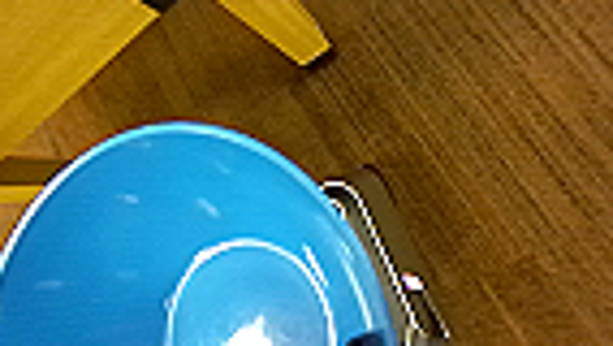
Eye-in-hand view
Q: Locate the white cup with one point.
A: Not in frame
Q: I need the actual distance from pixel (205, 19) to the glossy bright blue round bowl at pixel (174, 270), not the on-screen one.
A: 97.7 centimeters
Q: i need the depth for pixel (559, 192)
A: 74.7 centimeters
Q: Guess how far pixel (520, 58) is from the lens.
A: 77.2 centimeters
